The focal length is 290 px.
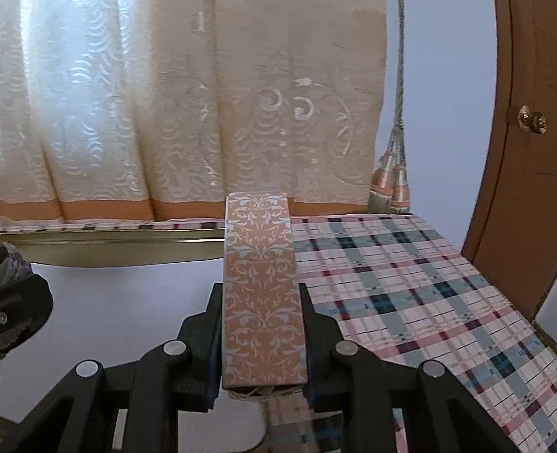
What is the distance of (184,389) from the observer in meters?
0.065

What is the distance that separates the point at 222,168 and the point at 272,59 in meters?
0.145

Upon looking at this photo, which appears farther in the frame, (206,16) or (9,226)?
(9,226)

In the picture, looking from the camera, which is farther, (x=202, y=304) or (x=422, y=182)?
(x=422, y=182)

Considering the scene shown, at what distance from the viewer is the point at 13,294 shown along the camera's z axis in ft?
0.286

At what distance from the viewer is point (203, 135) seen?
0.325m

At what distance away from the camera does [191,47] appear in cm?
26.8

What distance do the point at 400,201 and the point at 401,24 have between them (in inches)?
11.33

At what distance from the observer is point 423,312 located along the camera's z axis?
0.800ft

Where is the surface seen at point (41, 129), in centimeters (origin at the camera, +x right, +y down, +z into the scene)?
(-31.0, -12.6, 27.5)

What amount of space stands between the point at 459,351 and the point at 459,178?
421 mm

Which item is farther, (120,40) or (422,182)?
(422,182)

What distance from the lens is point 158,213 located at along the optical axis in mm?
372

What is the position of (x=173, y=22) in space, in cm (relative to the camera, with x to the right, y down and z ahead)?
(-11.3, -22.6, 25.1)

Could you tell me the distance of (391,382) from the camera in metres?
0.067

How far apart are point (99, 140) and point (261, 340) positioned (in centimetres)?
33.2

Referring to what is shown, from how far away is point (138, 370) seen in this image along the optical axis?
0.210 feet
